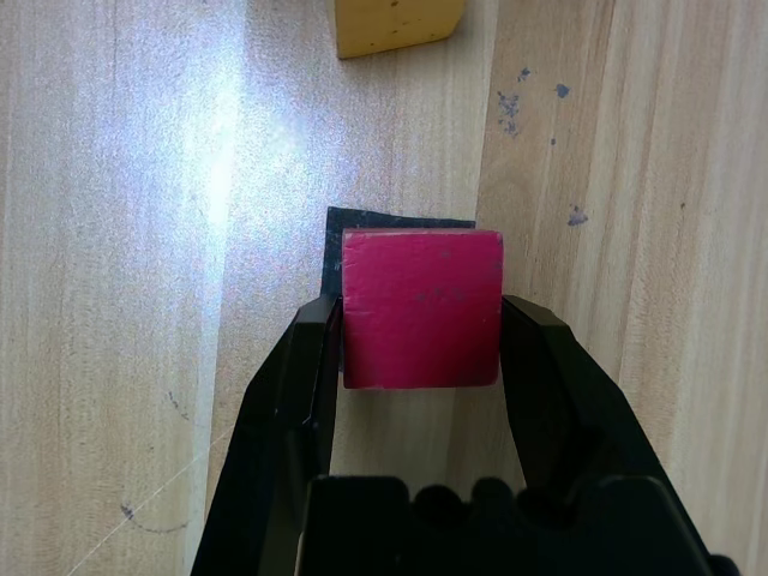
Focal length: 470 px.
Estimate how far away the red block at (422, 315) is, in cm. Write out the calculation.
Real size ≈ 3.9 cm
Edge pixels: (422, 229), (422, 387)
Size in pixels = 387 - 229 = 158 px
Distance = focal length * real size / size in pixels = 470 * 3.9 / 158 = 11.6 cm
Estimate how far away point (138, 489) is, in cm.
15.6
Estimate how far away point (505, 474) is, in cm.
16.4
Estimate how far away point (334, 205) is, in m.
0.153
